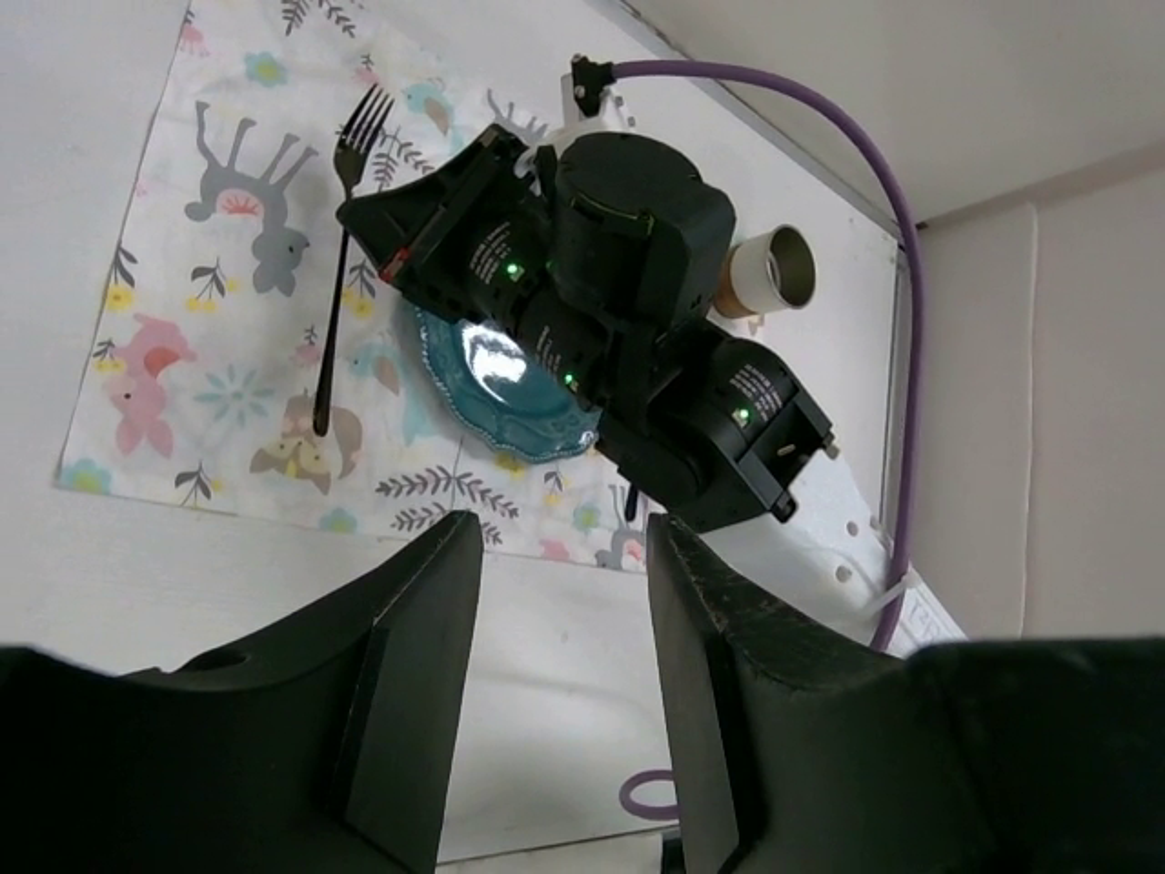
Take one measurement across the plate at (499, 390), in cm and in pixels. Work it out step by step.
Real size ~ 15.3 cm
Edge pixels: (419, 324), (572, 454)
Apparent size = sqrt((572 - 419)**2 + (454 - 324)**2) = 201 px
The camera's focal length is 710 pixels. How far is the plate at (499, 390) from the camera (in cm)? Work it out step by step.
Depth = focal length * real size / apparent size = 710 * 15.3 / 201 = 54.0 cm
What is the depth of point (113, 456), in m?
0.38
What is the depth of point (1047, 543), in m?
0.79
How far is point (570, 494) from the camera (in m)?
0.58
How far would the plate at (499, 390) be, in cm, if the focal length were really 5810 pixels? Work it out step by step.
Depth = focal length * real size / apparent size = 5810 * 15.3 / 201 = 442.3 cm
